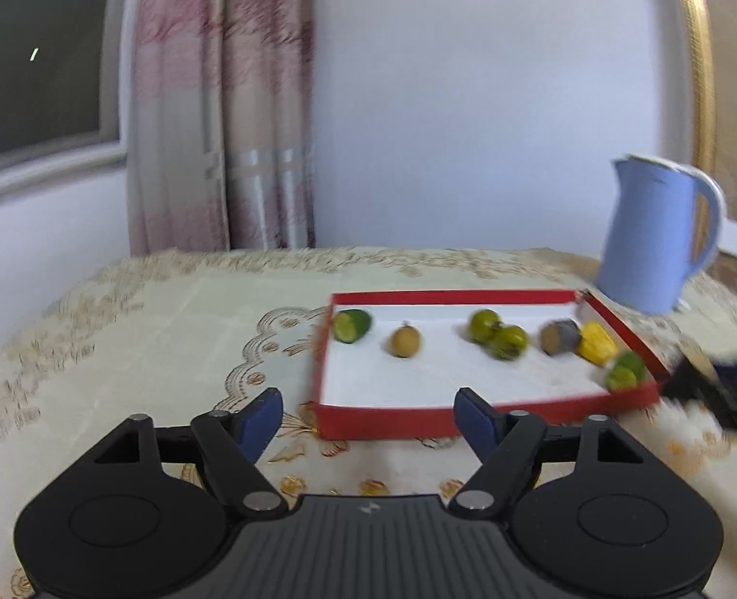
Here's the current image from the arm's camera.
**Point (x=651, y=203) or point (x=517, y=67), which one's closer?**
Between point (x=517, y=67) and point (x=651, y=203), the one that comes first in depth is point (x=651, y=203).

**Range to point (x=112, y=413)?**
Seen from the camera, point (x=112, y=413) lies at a depth of 254 mm.

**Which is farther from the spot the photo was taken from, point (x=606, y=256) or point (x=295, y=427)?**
In this photo, of point (x=606, y=256) and point (x=295, y=427), the more distant one is point (x=606, y=256).

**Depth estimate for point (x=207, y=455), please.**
The image puts point (x=207, y=455) at a depth of 72 mm.

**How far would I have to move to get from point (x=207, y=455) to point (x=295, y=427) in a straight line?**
Point (x=207, y=455) and point (x=295, y=427) are 201 mm apart.

